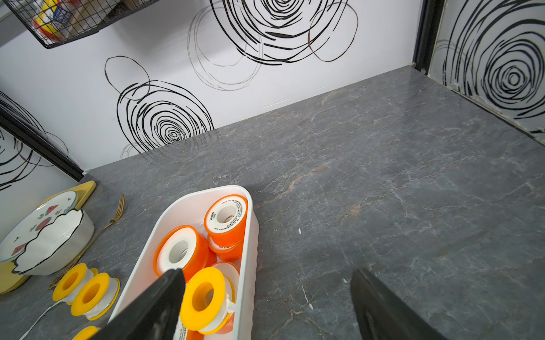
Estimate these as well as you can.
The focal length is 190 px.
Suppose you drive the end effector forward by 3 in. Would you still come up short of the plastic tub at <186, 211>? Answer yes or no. yes
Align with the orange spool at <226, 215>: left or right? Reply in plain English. From the hand's current position, the orange spool at <226, 215> is to the left.
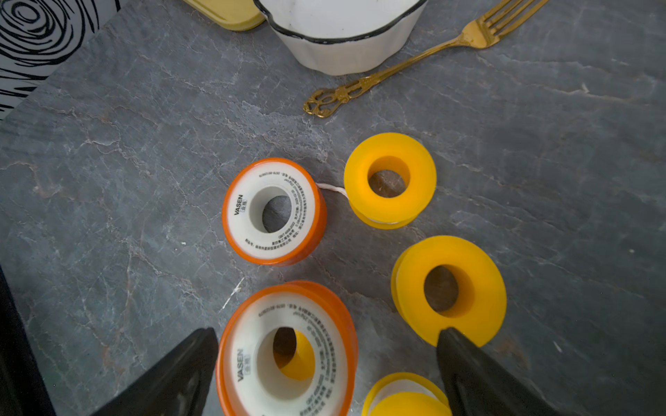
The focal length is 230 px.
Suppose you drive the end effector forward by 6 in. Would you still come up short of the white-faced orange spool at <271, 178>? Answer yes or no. no
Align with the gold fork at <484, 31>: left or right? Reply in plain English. From the hand's current position, the gold fork at <484, 31> is to the right.
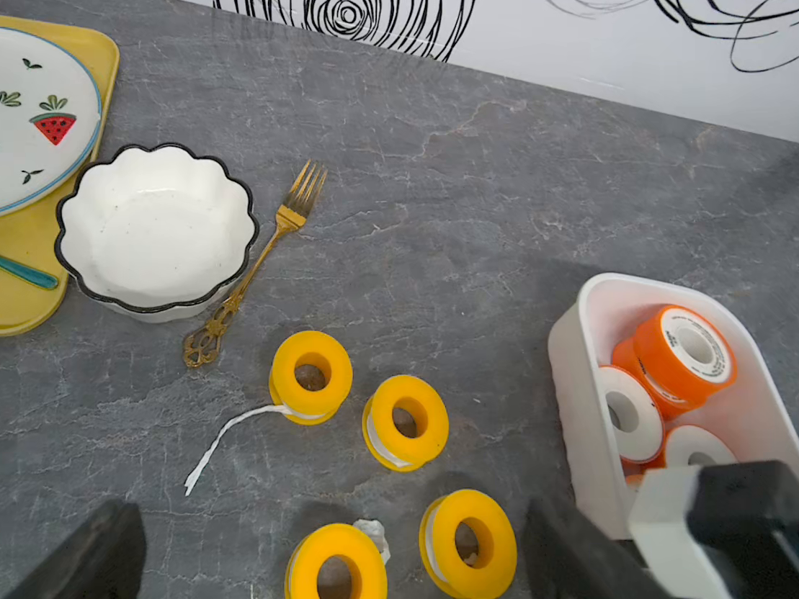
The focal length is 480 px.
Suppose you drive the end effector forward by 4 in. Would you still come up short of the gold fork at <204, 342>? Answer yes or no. yes
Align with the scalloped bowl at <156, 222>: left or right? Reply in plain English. From the hand's current position, the scalloped bowl at <156, 222> is to the left.
